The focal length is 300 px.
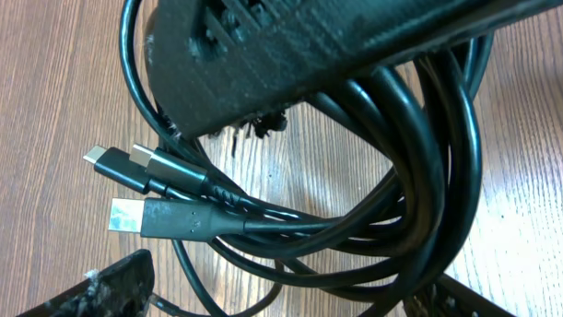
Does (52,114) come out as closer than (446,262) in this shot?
No

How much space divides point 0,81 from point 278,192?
1.293ft

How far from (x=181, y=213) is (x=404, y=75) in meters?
0.268

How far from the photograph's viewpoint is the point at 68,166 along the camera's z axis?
344 millimetres

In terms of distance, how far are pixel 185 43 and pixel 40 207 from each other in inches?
15.68

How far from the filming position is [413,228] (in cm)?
6.8

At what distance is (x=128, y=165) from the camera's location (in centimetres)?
10.8

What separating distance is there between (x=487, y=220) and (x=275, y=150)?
7.91 inches

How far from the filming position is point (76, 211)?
33.2 centimetres

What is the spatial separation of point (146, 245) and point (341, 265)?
0.652 feet

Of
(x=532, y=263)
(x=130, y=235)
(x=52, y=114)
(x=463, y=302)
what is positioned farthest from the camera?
(x=52, y=114)

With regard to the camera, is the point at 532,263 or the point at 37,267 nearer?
the point at 532,263

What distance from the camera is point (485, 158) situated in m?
0.268

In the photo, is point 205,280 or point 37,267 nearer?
point 205,280

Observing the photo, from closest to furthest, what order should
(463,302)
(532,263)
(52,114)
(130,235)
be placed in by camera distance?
(463,302)
(532,263)
(130,235)
(52,114)

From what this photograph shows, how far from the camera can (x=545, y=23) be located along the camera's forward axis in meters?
0.278

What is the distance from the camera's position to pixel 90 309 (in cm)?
6.4

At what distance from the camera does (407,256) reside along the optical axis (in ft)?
0.245

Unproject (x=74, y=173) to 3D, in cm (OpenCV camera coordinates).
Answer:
(-23.8, 1.7, 34.1)

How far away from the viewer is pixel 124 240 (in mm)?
316

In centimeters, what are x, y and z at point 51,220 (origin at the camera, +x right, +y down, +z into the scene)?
(-26.1, 7.1, 33.6)

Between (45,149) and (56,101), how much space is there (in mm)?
60

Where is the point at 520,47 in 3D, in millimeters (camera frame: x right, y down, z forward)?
(224, -104, 279)
